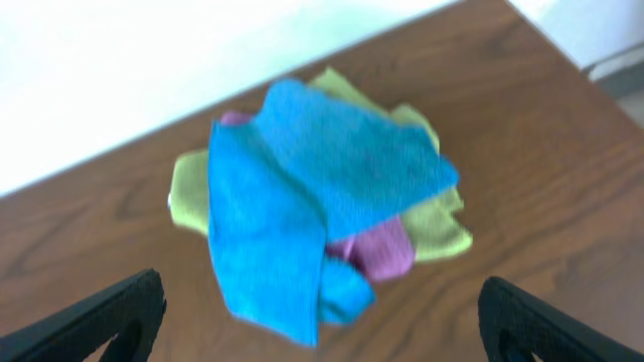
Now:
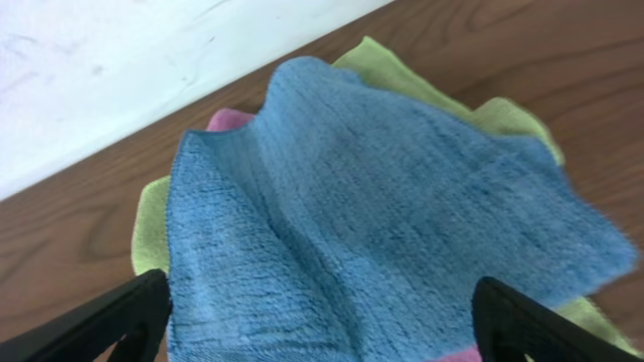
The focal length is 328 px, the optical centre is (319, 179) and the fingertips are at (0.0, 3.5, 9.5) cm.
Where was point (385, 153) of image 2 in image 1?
[339, 132]
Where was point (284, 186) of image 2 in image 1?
[280, 153]
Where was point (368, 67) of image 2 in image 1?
[329, 88]
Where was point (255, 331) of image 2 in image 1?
[269, 222]
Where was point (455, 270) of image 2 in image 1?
[375, 187]
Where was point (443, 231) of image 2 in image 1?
[369, 169]
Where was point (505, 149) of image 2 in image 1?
[403, 130]
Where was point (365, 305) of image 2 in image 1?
[329, 206]
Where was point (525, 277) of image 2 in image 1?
[408, 187]
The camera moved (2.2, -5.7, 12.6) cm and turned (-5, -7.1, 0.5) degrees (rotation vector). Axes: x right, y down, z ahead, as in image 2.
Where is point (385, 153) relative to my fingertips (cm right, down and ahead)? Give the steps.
Match in image 1: (339, 132)
Lens distortion: small
Corrected for the turn = (339, 132) rotated by (5, 7.1, -0.5) degrees = (380, 101)
Shift in y = 101 − 153 = -52 px
Pixels from centre = 101 − 179 = -78 px
Depth = (focal length × move down − pixels from centre × move ahead) / shift = (328 × (-5.7) − (-78) × 12.6) / (-52) = (-1869.6 − (-982.8)) / (-52) = -886.8 / (-52) = 17.1 cm
Right of the camera = (x − centre x) × depth / focal length = (385 − 319) × 17.1 / 328 = 3.4 cm
Down from the camera = (y − centre y) × depth / focal length = (153 − 179) × 17.1 / 328 = -1.4 cm
From the fingertips = (right, down, depth) − fingertips = (3.4, -1.4, 17.1) − (0.0, 3.5, 9.5) = (3.4, -4.9, 7.6) cm
Would the fingertips close on that exact spot? no
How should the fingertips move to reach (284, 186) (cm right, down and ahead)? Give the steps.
Match in image 1: (280, 153)
Lens distortion: small
Corrected for the turn = (280, 153) rotated by (5, 7.1, -0.5) degrees = (320, 124)
Shift in y = 124 − 186 = -62 px
Pixels from centre = 124 − 179 = -55 px
Depth = (focal length × move down − pixels from centre × move ahead) / shift = (328 × (-5.7) − (-55) × 12.6) / (-62) = (-1869.6 − (-693)) / (-62) = -1176.6 / (-62) = 19.0 cm
Right of the camera = (x − centre x) × depth / focal length = (284 − 319) × 19.0 / 328 = -2.0 cm
Down from the camera = (y − centre y) × depth / focal length = (186 − 179) × 19.0 / 328 = 0.4 cm
From the fingertips = (right, down, depth) − fingertips = (-2.0, 0.4, 19.0) − (0.0, 3.5, 9.5) = (-2.0, -3.1, 9.5) cm
Would the fingertips close on that exact spot? no
